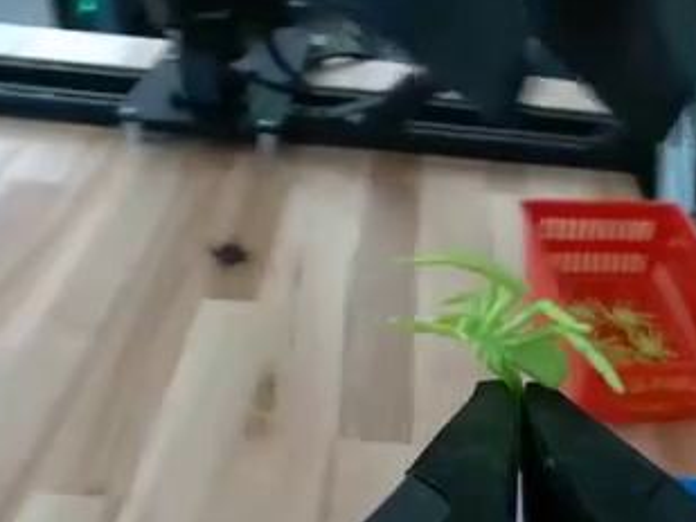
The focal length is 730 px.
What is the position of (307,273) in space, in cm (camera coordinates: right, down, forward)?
(-2.5, 0.9, 49.5)

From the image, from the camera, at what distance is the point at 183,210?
1.802ft

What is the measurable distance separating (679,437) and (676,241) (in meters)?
0.143

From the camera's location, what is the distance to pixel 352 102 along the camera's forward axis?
65.3 centimetres

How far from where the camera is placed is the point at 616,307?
18.39 inches

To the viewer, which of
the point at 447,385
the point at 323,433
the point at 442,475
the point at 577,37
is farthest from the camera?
the point at 447,385

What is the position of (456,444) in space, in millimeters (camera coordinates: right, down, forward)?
(12, 21, 80)

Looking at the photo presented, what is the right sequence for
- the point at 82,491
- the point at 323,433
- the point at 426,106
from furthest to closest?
the point at 426,106
the point at 323,433
the point at 82,491

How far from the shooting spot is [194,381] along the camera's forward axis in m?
0.415

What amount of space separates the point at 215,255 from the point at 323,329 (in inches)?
4.08

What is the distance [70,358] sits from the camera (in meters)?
0.429

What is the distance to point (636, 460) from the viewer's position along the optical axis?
0.073m

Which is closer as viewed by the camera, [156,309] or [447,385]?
[447,385]

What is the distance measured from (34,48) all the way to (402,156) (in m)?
0.373

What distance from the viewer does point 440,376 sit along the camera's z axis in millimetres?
420

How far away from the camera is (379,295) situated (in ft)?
1.565

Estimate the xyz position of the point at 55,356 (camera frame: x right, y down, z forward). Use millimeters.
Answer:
(-160, 54, 430)

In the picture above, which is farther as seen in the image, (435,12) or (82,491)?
(82,491)

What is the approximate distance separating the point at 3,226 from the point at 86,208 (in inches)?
2.08

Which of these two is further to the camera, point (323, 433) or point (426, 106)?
point (426, 106)

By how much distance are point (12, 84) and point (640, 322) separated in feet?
1.832

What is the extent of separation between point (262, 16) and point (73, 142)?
182 mm

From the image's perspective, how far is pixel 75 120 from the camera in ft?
2.116
